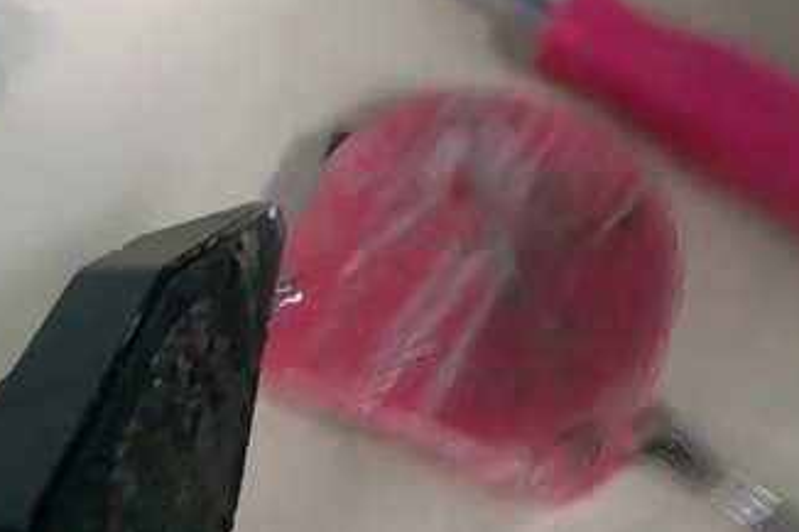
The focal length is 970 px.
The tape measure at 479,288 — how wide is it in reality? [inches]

approximately 2.2 inches

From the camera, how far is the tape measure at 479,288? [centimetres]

approximately 13.6 centimetres

